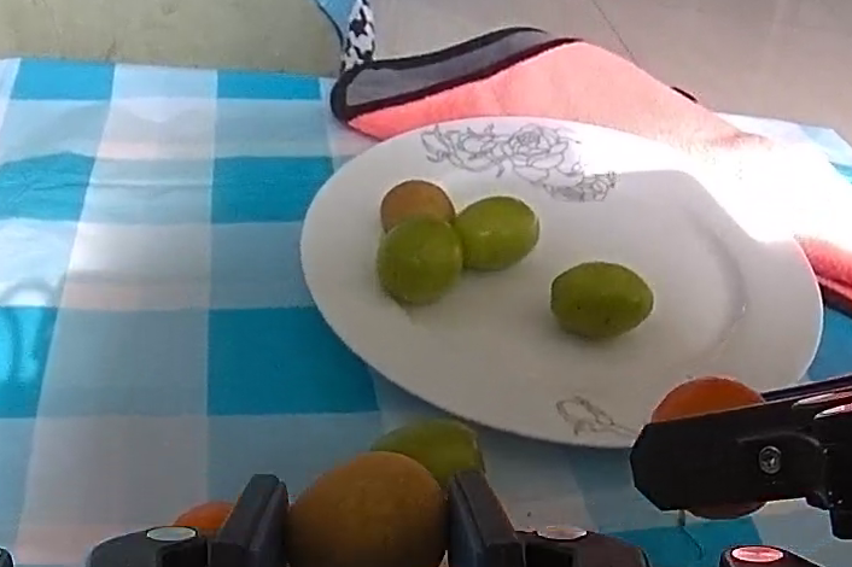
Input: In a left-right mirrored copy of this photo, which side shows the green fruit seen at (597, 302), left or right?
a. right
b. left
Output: b
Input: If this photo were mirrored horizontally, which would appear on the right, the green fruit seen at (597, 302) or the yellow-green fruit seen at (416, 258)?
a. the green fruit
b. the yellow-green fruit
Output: b
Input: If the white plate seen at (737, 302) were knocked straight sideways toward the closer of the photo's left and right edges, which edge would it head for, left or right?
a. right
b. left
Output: a
